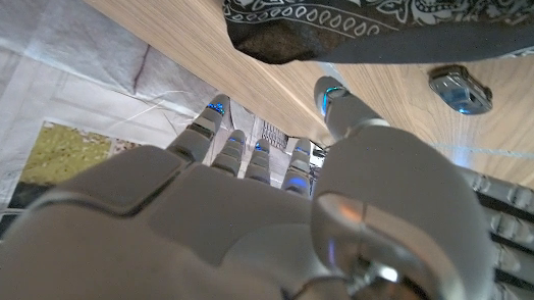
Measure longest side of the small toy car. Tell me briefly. Looks like 68 mm.
